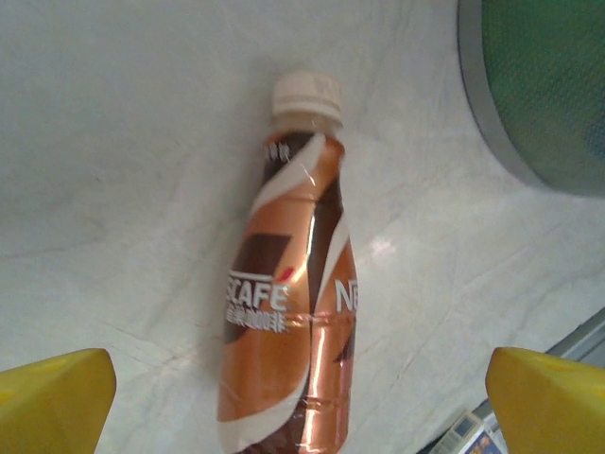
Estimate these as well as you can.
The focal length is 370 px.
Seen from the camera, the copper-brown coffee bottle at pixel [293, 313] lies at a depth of 140 mm.
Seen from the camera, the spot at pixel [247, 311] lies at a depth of 144 mm.
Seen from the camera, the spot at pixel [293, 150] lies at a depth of 154 mm.
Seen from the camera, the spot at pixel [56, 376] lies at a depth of 74 mm.
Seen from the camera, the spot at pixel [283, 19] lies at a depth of 177 mm.
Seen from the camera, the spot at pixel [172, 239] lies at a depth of 172 mm.
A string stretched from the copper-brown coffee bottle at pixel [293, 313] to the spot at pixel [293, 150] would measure 66 mm.
